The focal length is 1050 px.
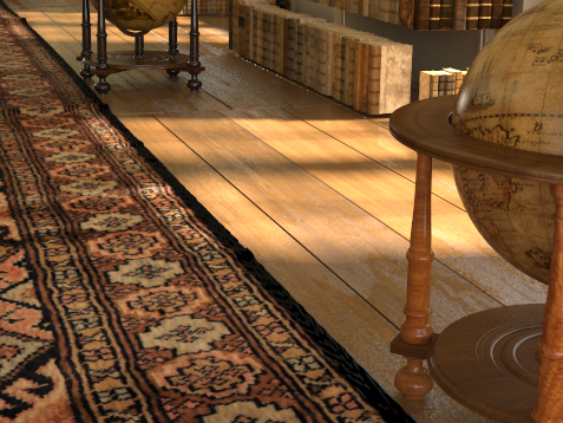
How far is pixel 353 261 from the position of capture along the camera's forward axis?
4.84 metres

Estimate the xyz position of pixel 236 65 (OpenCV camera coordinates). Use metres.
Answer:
(-0.45, -1.47, 10.58)

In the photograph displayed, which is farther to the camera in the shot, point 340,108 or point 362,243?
point 340,108

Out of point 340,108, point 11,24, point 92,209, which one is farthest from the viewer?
point 11,24

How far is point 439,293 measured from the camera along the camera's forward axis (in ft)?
14.6

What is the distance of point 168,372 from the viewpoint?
12.0ft

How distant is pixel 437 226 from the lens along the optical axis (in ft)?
17.7

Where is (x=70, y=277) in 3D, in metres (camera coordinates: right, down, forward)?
(-0.89, 0.27, 4.54)

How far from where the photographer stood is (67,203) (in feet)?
18.4

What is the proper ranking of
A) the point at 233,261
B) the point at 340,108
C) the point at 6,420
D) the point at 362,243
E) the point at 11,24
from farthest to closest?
the point at 11,24 > the point at 340,108 > the point at 362,243 > the point at 233,261 > the point at 6,420

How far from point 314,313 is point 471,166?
1.72 meters

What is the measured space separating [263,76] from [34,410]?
6865mm

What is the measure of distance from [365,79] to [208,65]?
9.43ft

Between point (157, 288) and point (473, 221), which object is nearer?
point (473, 221)

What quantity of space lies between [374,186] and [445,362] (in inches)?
118

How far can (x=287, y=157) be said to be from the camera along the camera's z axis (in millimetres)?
6788

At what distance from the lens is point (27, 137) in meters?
7.11

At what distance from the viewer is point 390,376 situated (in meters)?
3.68

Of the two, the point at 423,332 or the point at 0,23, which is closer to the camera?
the point at 423,332

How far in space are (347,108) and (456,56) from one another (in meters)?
1.30

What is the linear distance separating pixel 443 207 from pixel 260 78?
14.5 ft

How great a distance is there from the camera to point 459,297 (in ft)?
14.5

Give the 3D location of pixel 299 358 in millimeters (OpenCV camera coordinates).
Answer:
(65, 519, 3761)
